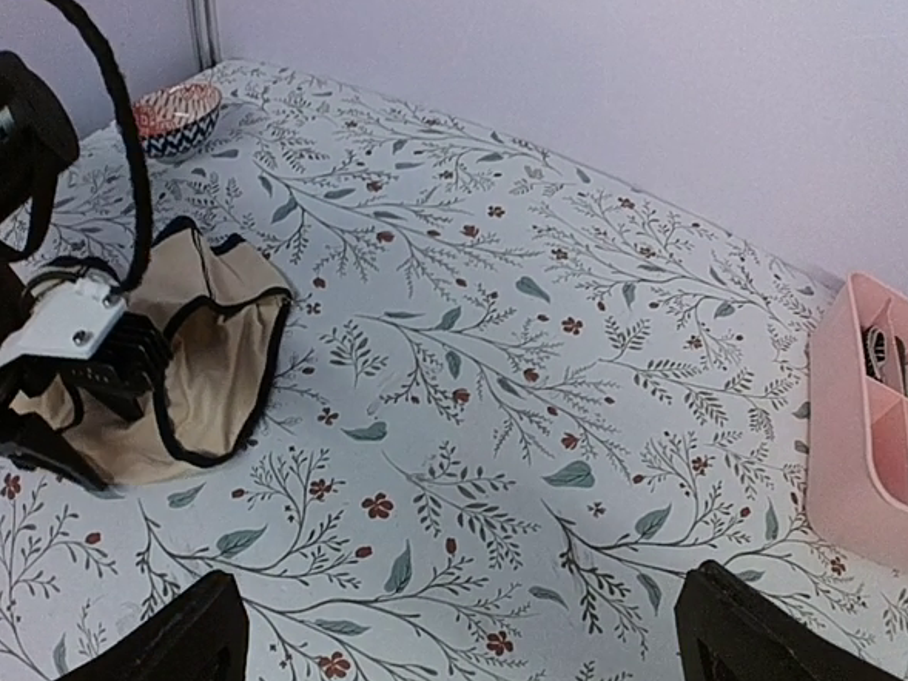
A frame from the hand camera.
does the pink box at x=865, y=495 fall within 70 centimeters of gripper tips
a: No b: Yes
b
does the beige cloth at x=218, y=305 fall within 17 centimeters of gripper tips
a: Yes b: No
b
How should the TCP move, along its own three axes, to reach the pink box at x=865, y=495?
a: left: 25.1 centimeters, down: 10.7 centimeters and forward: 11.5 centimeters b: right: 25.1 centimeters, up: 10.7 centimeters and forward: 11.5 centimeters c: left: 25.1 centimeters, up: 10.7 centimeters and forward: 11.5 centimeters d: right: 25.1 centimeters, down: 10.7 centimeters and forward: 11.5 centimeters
d
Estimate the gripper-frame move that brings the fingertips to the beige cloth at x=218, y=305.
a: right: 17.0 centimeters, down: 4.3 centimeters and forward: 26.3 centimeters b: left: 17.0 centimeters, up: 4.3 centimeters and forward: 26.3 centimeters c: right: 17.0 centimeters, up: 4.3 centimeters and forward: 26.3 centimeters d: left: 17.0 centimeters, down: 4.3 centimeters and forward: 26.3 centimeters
d
